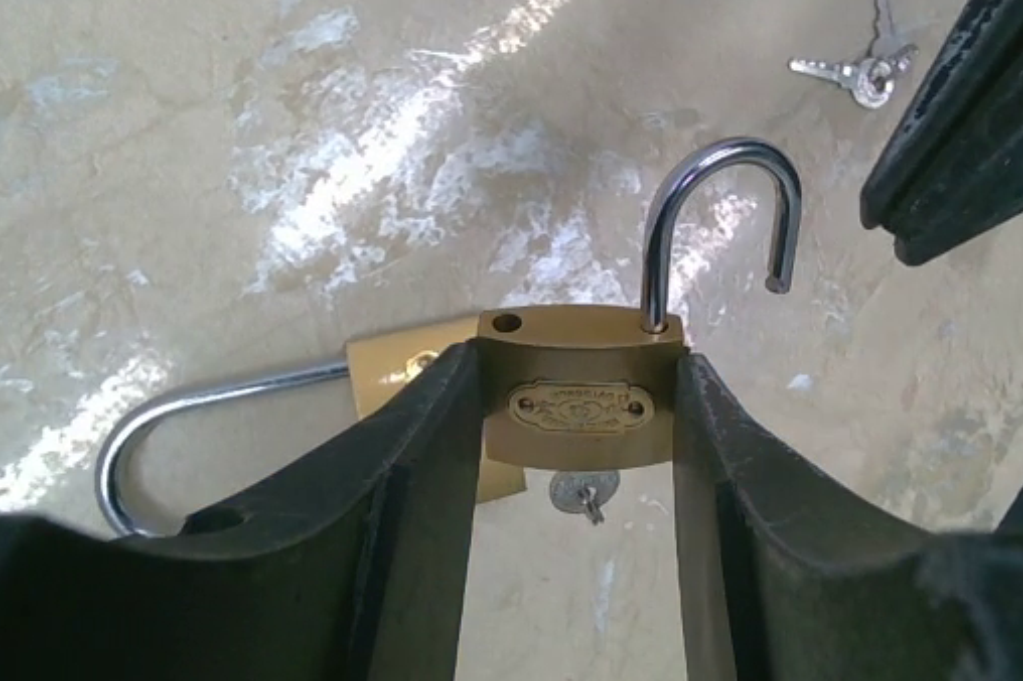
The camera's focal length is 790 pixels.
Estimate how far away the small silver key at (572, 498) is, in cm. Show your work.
True size ≈ 1.3 cm
Edge pixels: (550, 498), (611, 498)
Size in pixels = 611 − 550 = 61 px
Distance = focal length × true size ÷ size in pixels = 790 × 1.3 ÷ 61 = 16.8 cm
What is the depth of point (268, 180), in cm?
23.7
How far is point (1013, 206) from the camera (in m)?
0.132
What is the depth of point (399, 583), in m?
0.085
